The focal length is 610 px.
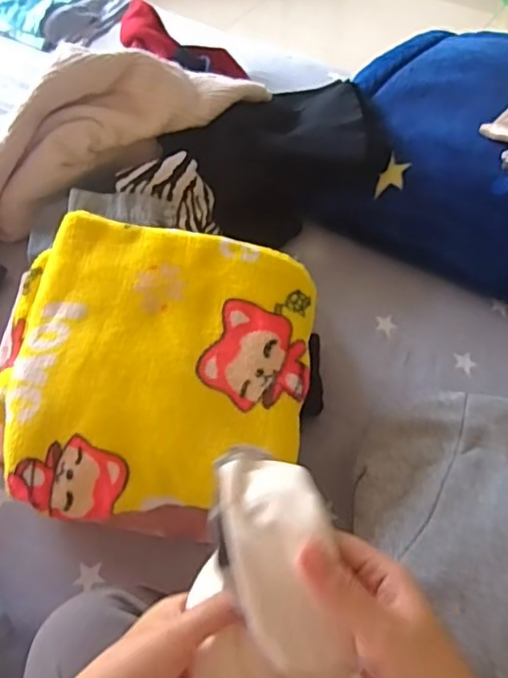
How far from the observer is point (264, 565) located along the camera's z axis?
34.2 centimetres

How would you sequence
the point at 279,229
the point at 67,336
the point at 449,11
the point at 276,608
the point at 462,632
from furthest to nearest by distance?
the point at 449,11
the point at 279,229
the point at 67,336
the point at 462,632
the point at 276,608

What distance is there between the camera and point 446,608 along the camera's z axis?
1.691 feet

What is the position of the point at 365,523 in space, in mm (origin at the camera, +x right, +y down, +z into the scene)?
(100, 166, 569)

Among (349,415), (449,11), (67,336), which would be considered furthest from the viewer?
(449,11)

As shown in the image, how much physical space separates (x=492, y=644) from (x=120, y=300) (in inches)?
16.95

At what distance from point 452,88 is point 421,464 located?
1.776ft

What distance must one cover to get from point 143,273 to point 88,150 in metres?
0.294

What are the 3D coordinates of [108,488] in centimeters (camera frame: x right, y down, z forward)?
(-12.8, 13.0, 53.5)

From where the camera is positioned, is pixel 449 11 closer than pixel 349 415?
No

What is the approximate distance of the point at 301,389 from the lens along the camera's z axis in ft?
1.900

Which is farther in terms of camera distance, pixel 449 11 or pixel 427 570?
pixel 449 11

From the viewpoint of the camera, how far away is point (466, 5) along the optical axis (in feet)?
7.968

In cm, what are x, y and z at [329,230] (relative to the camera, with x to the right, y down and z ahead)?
(11.1, -16.3, 89.6)

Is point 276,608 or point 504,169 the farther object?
point 504,169

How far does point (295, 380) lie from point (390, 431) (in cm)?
12.6

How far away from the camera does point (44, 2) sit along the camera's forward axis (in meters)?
1.226

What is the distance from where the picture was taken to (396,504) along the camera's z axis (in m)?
0.566

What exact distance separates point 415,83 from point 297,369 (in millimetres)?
512

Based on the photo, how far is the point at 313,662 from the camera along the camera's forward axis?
1.080ft

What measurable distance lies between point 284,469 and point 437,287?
52.1 cm

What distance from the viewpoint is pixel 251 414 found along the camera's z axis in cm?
55.6

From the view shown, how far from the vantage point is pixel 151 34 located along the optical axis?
1.006 m
